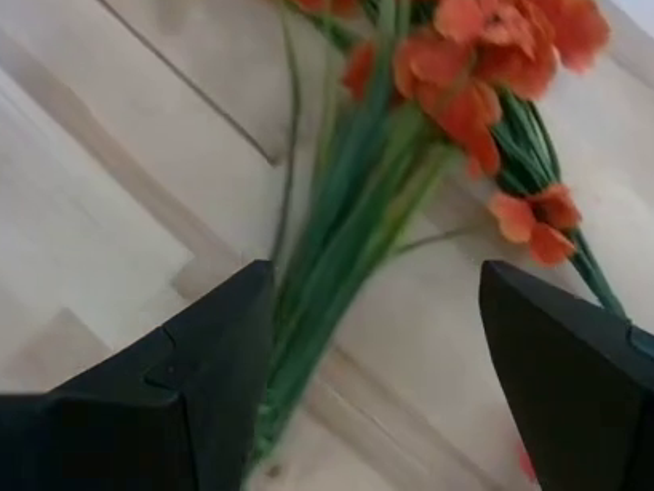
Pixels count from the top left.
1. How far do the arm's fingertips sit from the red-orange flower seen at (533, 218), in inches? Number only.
3.4
